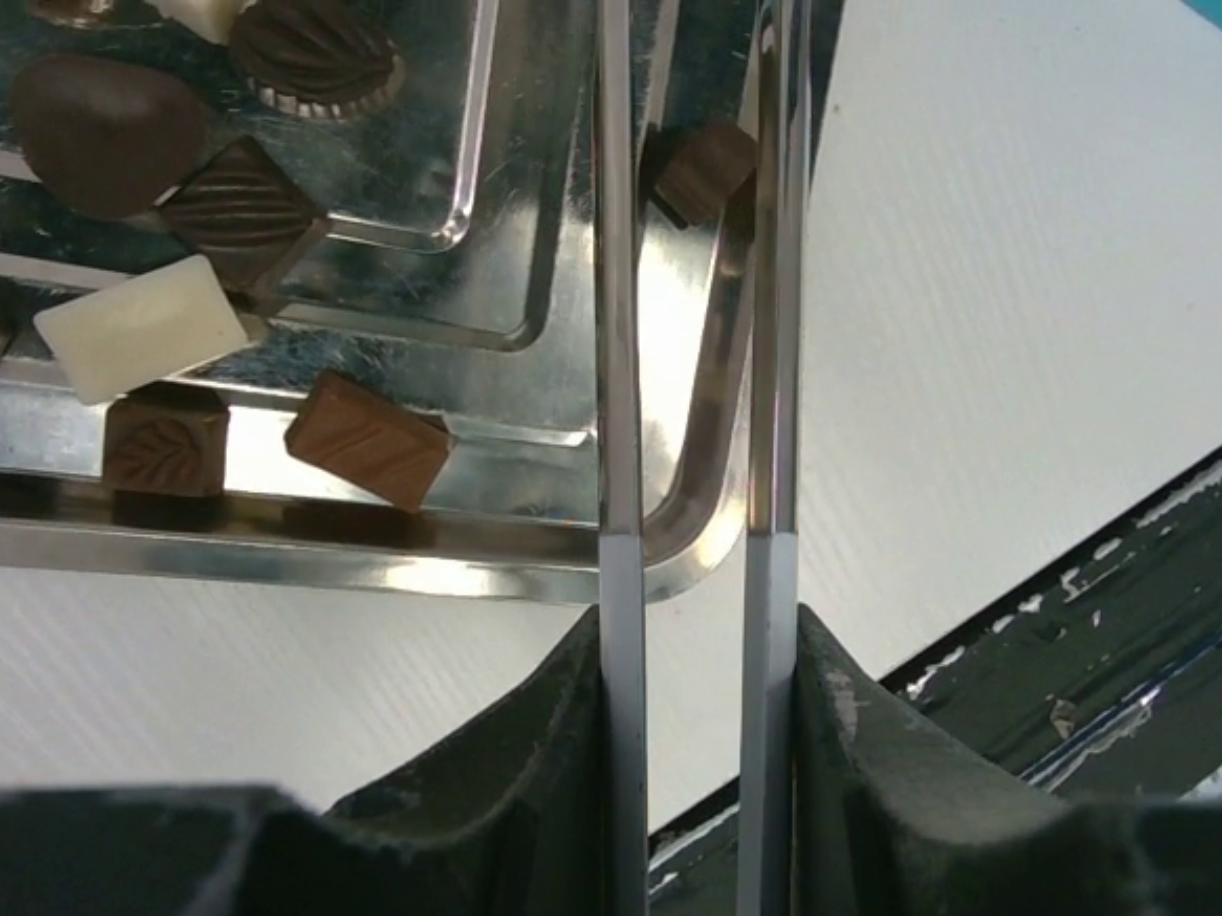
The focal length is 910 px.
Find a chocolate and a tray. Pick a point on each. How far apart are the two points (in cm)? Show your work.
Chocolate: pixel (355, 434), depth ≈ 21.2 cm
Tray: pixel (441, 292), depth ≈ 22.6 cm
Gap across the image ≈ 4.0 cm
Depth gap = 22.6 − 21.2 = 1.4 cm
Total distance = √(gap across the image² + depth gap²) = √(4.0² + 1.4²) = 4.2 cm
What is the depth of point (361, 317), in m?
0.221
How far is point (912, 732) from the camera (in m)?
0.092
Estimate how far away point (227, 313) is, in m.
0.197
